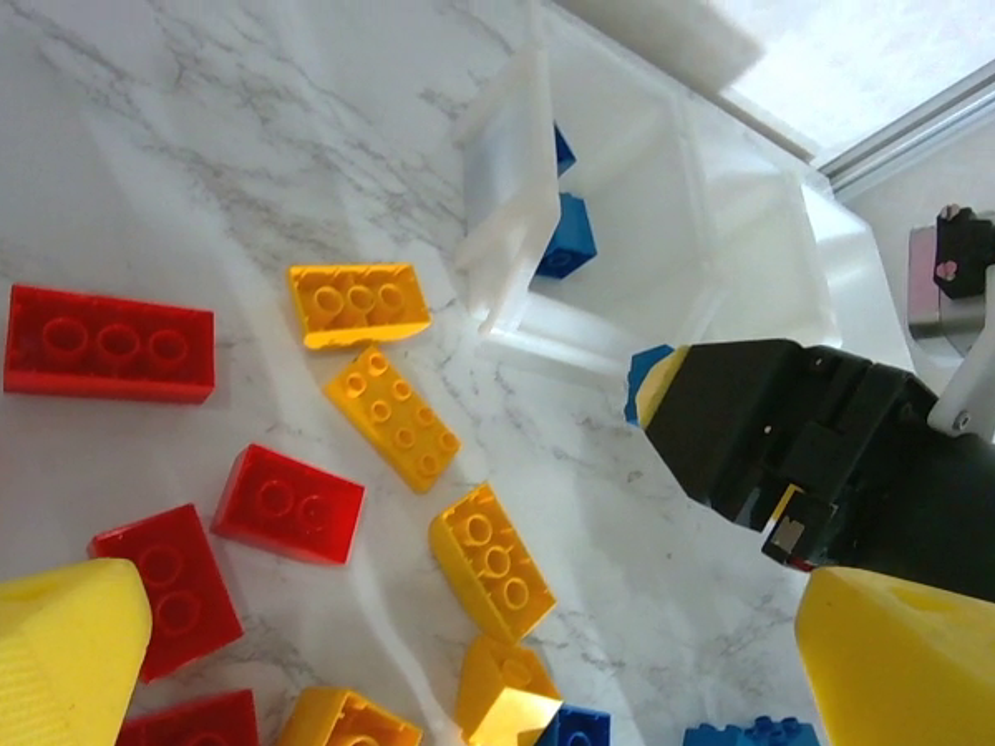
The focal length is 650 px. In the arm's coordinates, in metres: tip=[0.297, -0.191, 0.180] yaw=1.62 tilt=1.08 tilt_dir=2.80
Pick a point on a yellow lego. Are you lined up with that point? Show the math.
Yellow lego: at (373, 397)
Where the gripper would land, going straight down: (203, 646)
Gap right in the image ≈ 0.057 m
Gap up in the image ≈ 0.107 m
Image right, in the arm's axes = (cos(yaw), sin(yaw)) = (cos(1.62), sin(1.62)) = (-0.049, 0.999)
Image up, in the arm's axes = (-sin(yaw), cos(yaw)) = (-0.999, -0.049)
Move = gap right × image right + gap up × image up = 0.057 × (-0.049, 0.999) + 0.107 × (-0.999, -0.049) = (-0.110, 0.052) m
New position = tip + move = (0.297, -0.191) + (-0.110, 0.052) = (0.187, -0.139) m
Length of the move = √((-0.110)² + 0.052²) = 0.122 m
Lined up (within 0.02 m)? 0.122 ≥ 0.02, so no
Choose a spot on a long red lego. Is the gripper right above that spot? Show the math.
Long red lego: at (75, 343)
Where the gripper would land, going straight down: (203, 646)
Gap right in the image ≈ -0.057 m
Gap up in the image ≈ 0.093 m
Image right, in the arm's axes = (cos(yaw), sin(yaw)) = (cos(1.62), sin(1.62)) = (-0.049, 0.999)
Image up, in the arm's axes = (-sin(yaw), cos(yaw)) = (-0.999, -0.049)
Move = gap right × image right + gap up × image up = -0.057 × (-0.049, 0.999) + 0.093 × (-0.999, -0.049) = (-0.090, -0.061) m
New position = tip + move = (0.297, -0.191) + (-0.090, -0.061) = (0.207, -0.252) m
Length of the move = √((-0.090)² + (-0.061)²) = 0.109 m
Lined up (within 0.02 m)? 0.109 ≥ 0.02, so no
